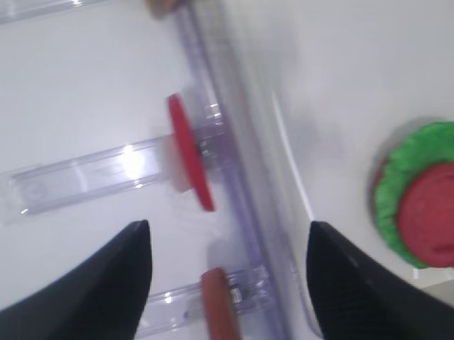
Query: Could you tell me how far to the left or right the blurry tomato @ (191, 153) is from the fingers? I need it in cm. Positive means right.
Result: -2.1
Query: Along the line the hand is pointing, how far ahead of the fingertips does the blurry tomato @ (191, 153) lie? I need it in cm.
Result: 7.9
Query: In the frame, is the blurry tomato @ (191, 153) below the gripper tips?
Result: no
